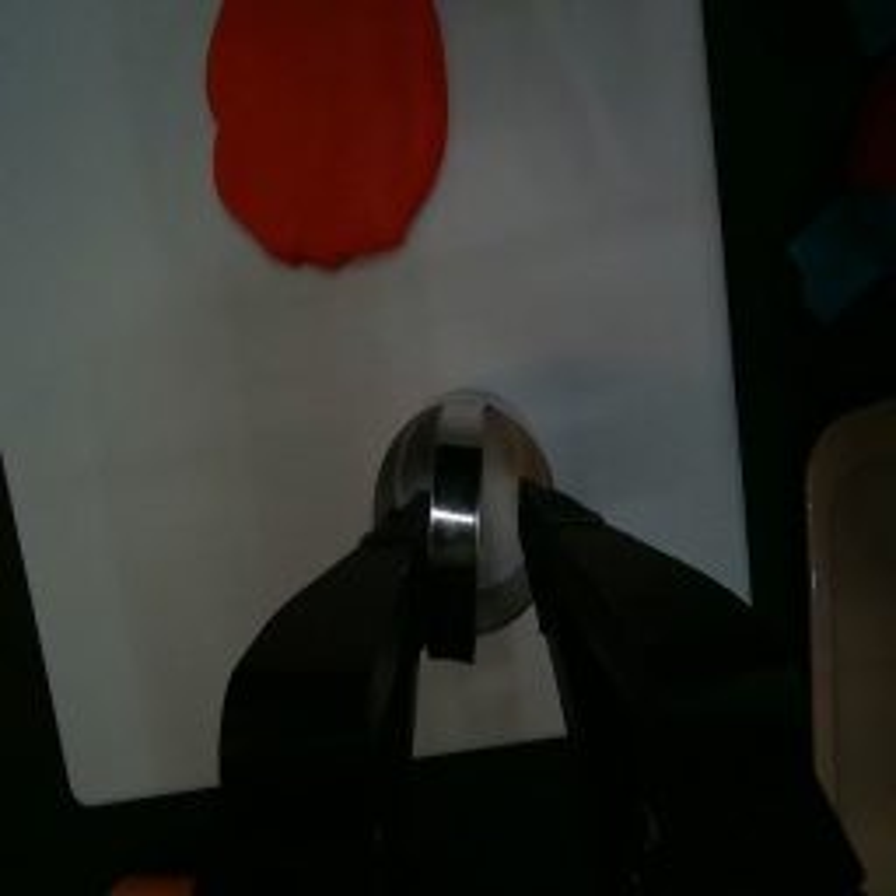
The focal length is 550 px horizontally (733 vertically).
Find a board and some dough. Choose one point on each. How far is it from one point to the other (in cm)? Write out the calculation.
Board: pixel (141, 421), depth: about 20.5 cm
Dough: pixel (323, 134), depth: about 18.3 cm
Offset across the image: about 10.3 cm
Depth offset = 20.5 - 18.3 = 2.2 cm
Straight-line distance = sqrt(offset across the image^2 + depth offset^2) = sqrt(10.3^2 + 2.2^2) = 10.5 cm
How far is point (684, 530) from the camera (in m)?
0.192
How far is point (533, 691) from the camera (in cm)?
20.5
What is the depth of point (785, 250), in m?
0.179
